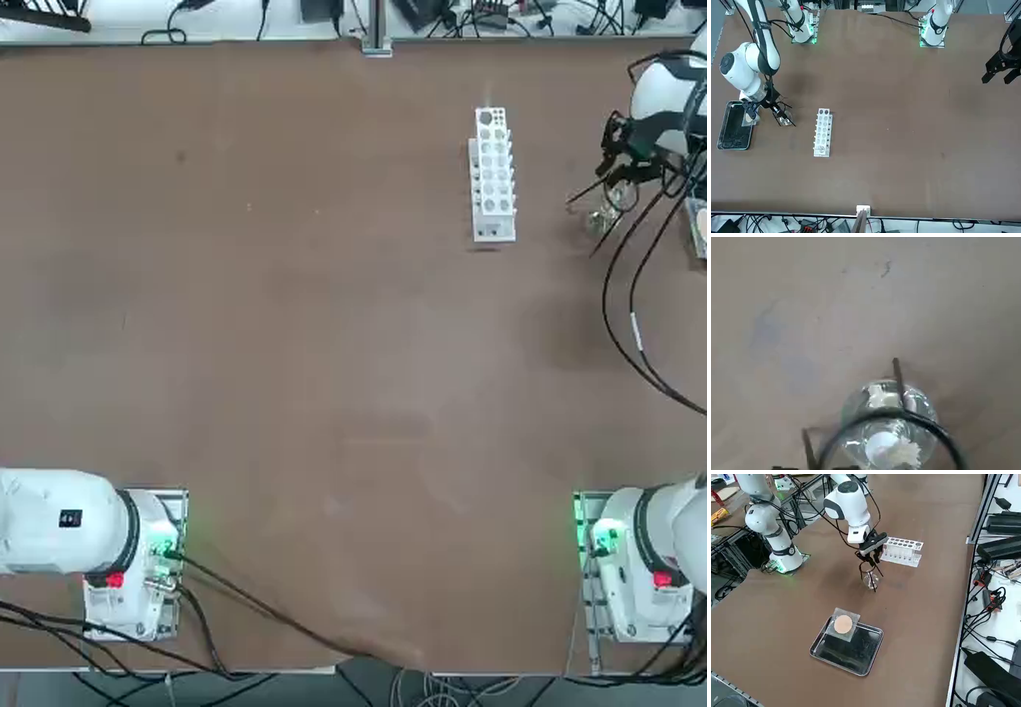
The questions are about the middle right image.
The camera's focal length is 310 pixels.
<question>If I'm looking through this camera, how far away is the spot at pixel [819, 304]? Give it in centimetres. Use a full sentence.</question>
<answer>In camera coordinates, the spot at pixel [819, 304] has a depth of 28.6 centimetres.</answer>
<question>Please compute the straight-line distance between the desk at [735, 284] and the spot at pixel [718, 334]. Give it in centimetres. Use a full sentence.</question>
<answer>The spot at pixel [718, 334] lies at a distance from the desk at [735, 284] of about 5.2 centimetres.</answer>
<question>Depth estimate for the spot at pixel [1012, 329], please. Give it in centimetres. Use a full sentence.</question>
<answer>In this image, the depth of the spot at pixel [1012, 329] is roughly 27.3 centimetres.</answer>
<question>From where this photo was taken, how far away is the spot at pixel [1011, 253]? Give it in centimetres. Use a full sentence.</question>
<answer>The distance between the lens and the spot at pixel [1011, 253] is 27.2 centimetres.</answer>
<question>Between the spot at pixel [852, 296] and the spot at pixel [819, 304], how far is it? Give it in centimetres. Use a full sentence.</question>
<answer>Going straight from the spot at pixel [819, 304] to the spot at pixel [852, 296] covers 3.1 centimetres.</answer>
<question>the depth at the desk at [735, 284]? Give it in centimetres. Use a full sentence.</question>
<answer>The range from the camera to the desk at [735, 284] is 29.3 centimetres.</answer>
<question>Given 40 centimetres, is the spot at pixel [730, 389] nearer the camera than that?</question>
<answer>Yep</answer>
